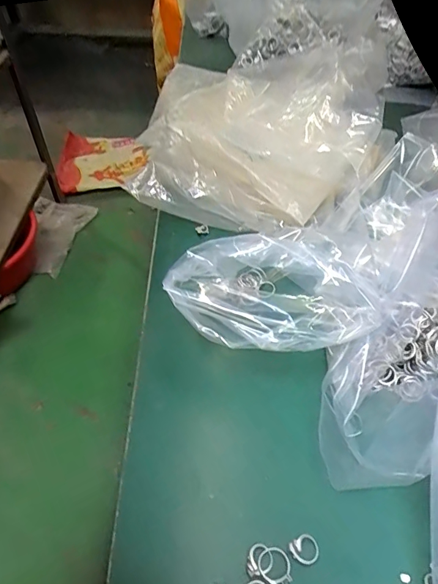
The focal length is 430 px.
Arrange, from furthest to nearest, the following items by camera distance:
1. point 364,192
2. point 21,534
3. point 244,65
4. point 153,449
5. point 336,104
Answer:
1. point 21,534
2. point 244,65
3. point 336,104
4. point 364,192
5. point 153,449

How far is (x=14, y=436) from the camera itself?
1.115 metres

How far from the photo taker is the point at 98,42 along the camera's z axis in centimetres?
132.5

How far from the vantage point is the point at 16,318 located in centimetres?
130.7

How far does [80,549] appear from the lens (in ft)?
3.251

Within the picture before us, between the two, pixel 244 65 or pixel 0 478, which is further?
pixel 0 478

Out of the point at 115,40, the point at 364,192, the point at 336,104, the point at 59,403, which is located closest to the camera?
the point at 364,192

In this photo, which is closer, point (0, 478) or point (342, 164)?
point (342, 164)

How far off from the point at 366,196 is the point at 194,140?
236mm

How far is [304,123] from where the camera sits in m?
0.691

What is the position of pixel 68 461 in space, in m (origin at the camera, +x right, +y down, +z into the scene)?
(-0.375, 0.424, 1.070)

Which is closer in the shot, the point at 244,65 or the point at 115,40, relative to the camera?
the point at 244,65

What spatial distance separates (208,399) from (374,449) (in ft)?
0.592

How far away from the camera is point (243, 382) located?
46.2cm

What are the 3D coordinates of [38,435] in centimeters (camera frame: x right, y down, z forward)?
(-47.1, 37.4, 111.7)

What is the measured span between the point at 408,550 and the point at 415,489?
0.149ft

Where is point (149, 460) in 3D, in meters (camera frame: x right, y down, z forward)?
(-0.065, 0.157, 0.399)

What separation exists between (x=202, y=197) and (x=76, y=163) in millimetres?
1211

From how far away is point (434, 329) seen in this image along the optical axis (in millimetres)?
419

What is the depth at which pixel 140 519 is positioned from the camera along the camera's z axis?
1.163 feet

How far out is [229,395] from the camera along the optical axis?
461mm

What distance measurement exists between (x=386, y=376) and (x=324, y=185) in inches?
11.00

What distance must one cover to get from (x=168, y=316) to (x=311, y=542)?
24.2cm
